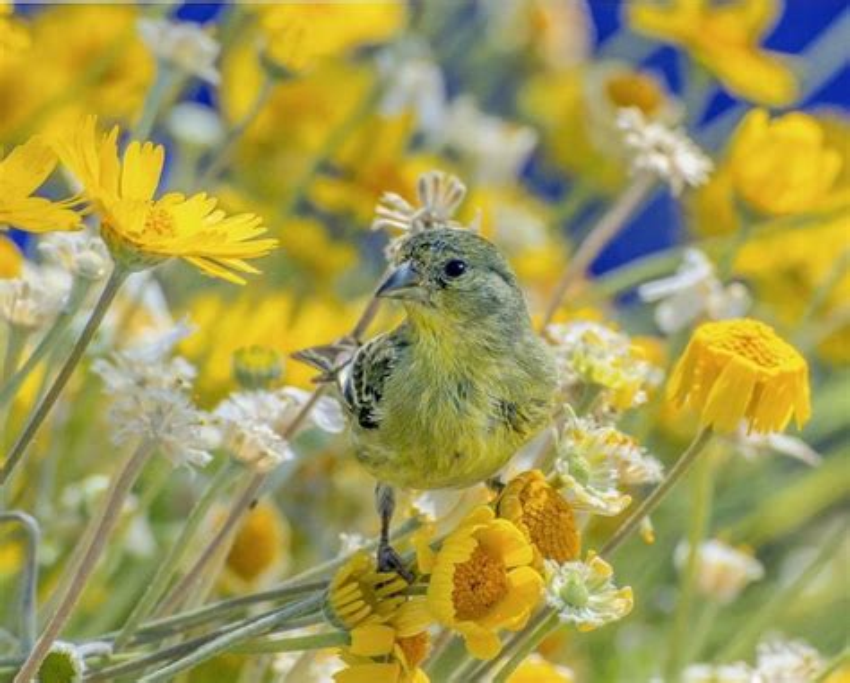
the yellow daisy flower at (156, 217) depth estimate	56.5cm
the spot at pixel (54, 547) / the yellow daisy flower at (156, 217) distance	20.4cm
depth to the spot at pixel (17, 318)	62.9cm
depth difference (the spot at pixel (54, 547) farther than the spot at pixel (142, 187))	18.4cm
